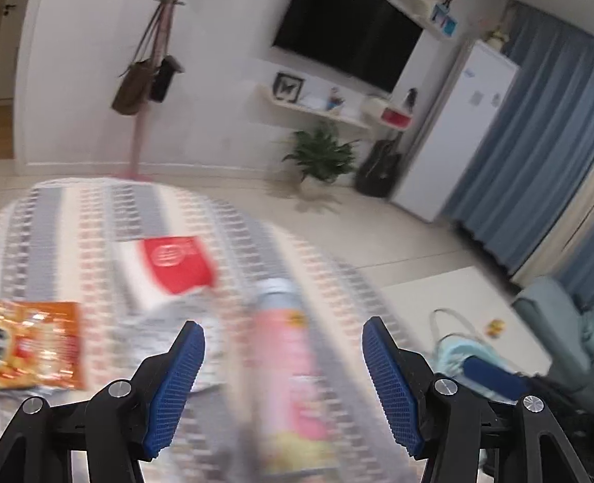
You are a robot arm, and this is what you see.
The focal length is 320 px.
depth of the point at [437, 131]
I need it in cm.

236 cm

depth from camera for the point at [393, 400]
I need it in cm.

8 cm

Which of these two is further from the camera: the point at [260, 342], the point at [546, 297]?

the point at [546, 297]

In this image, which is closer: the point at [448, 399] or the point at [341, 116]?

the point at [448, 399]

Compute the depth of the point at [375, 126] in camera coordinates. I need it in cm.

241 cm

